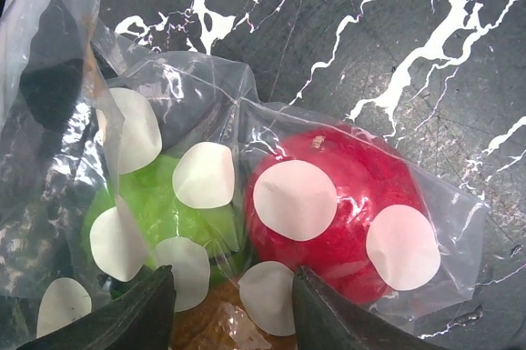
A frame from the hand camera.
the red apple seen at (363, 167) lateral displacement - 5cm right
